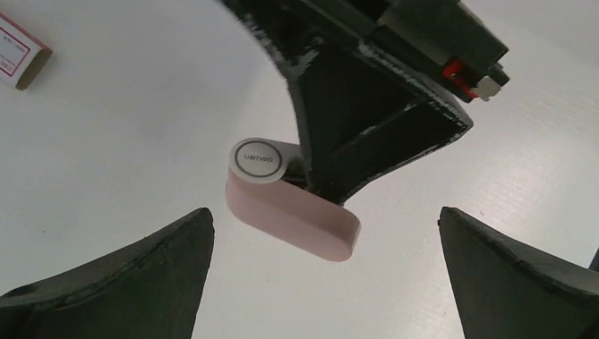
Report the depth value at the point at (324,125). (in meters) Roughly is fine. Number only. 0.14
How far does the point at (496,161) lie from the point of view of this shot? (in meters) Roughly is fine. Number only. 0.30
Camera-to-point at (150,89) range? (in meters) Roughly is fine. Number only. 0.32
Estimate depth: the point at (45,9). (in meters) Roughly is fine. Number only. 0.33
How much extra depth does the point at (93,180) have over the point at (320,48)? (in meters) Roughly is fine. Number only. 0.21
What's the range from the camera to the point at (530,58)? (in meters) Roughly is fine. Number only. 0.30
